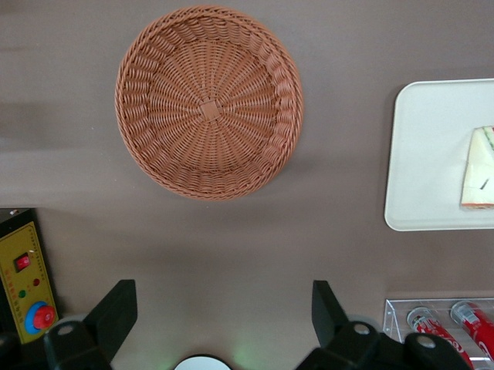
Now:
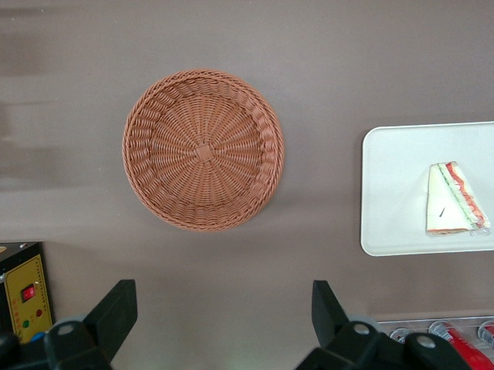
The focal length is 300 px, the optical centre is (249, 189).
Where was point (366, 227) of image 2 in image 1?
[391, 199]
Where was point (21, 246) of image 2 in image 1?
[11, 212]
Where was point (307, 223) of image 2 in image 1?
[325, 193]
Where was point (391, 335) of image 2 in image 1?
[409, 315]
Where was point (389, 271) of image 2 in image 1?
[413, 247]
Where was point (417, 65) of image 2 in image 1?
[475, 0]
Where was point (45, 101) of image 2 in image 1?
[24, 46]
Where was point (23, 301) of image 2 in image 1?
[17, 270]
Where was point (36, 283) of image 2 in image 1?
[31, 251]
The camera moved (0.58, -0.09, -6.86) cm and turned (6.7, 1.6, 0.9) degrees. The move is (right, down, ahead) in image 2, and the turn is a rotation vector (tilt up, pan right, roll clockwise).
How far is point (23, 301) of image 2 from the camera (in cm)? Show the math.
In image 1: (17, 270)
Lens distortion: small
Without the rotation = (17, 270) rotated by (-6.7, -1.6, -0.9) degrees = (-5, 315)
Parallax in x = -5 - 23 = -28 px
Pixels from centre = -5 - 249 = -254 px
Depth = (focal length × move right - pixels from centre × move ahead) / parallax = (300 × 0.58 - (-254) × (-6.86)) / (-28) = (174 - 1742.44) / (-28) = -1568.44 / (-28) = 56.0 cm
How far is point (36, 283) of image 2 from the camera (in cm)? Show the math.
In image 1: (31, 251)
Lens distortion: small
Without the rotation = (31, 251) rotated by (-6.7, -1.6, -0.9) degrees = (12, 294)
Parallax in x = 12 - 36 = -24 px
Pixels from centre = 12 - 249 = -237 px
Depth = (focal length × move right - pixels from centre × move ahead) / parallax = (300 × 0.58 - (-237) × (-6.86)) / (-24) = (174 - 1625.82) / (-24) = -1451.82 / (-24) = 60.5 cm
